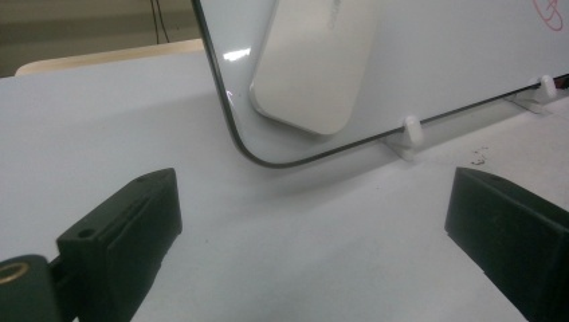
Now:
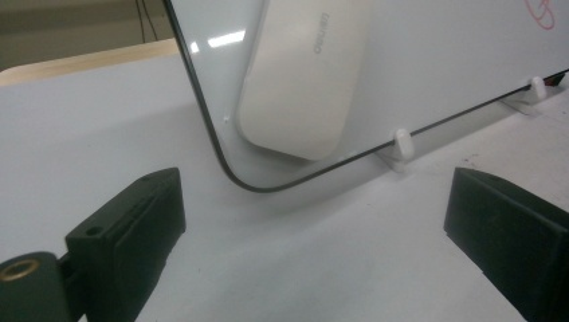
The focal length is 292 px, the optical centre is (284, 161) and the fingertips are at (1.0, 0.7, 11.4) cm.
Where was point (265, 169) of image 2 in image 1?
[277, 145]
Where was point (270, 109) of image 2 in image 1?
[284, 82]
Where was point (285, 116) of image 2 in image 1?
[298, 89]
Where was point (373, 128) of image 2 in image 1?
[383, 113]
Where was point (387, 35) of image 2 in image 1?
[397, 26]
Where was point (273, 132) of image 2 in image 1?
[286, 104]
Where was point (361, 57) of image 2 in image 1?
[373, 37]
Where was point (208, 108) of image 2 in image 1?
[224, 83]
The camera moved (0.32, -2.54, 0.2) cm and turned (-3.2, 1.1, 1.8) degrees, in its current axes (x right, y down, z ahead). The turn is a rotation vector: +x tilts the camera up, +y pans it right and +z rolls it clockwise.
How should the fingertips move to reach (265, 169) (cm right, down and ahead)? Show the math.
Match in image 1: (277, 145)
Lens distortion: small
Corrected for the turn = (277, 145) rotated by (3.2, -1.1, -1.8) degrees = (271, 129)
Parallax in y = 129 - 169 = -40 px
Pixels from centre = 129 - 161 = -32 px
Depth = (focal length * move down - pixels from centre * move ahead) / parallax = (292 * (-2.54) - (-32) * 0.2) / (-40) = (-741.68 - (-6.4)) / (-40) = -735.28 / (-40) = 18.4 cm
Right of the camera = (x - centre x) * depth / focal length = (265 - 284) * 18.4 / 292 = -1.2 cm
Down from the camera = (y - centre y) * depth / focal length = (169 - 161) * 18.4 / 292 = 0.5 cm
From the fingertips = (right, down, depth) - fingertips = (-1.2, 0.5, 18.4) - (1.0, 0.7, 11.4) = (-2.2, -0.2, 7.0) cm
If I closed now, would that point be between the fingertips? no
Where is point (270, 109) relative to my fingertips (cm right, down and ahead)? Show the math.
Match in image 1: (284, 82)
Lens distortion: small
Corrected for the turn = (284, 82) rotated by (3.2, -1.1, -1.8) degrees = (276, 64)
Parallax in y = 64 - 109 = -45 px
Pixels from centre = 64 - 161 = -97 px
Depth = (focal length * move down - pixels from centre * move ahead) / parallax = (292 * (-2.54) - (-97) * 0.2) / (-45) = (-741.68 - (-19.4)) / (-45) = -722.28 / (-45) = 16.1 cm
Right of the camera = (x - centre x) * depth / focal length = (270 - 284) * 16.1 / 292 = -0.8 cm
Down from the camera = (y - centre y) * depth / focal length = (109 - 161) * 16.1 / 292 = -2.9 cm
From the fingertips = (right, down, depth) - fingertips = (-0.8, -2.9, 16.1) - (1.0, 0.7, 11.4) = (-1.8, -3.6, 4.7) cm
If I closed now, would that point be between the fingertips? no
